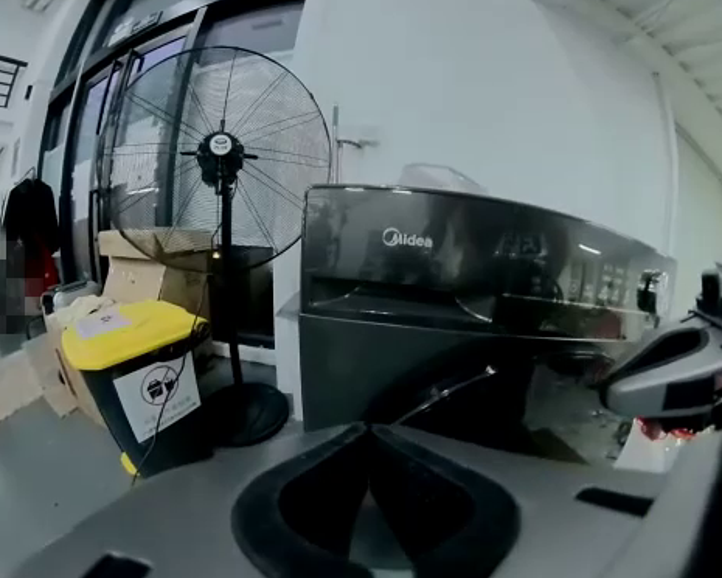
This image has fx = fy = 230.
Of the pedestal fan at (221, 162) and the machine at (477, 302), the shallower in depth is the machine.
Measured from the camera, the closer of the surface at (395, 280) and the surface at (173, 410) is the surface at (395, 280).
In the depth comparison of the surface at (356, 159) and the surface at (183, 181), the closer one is the surface at (356, 159).
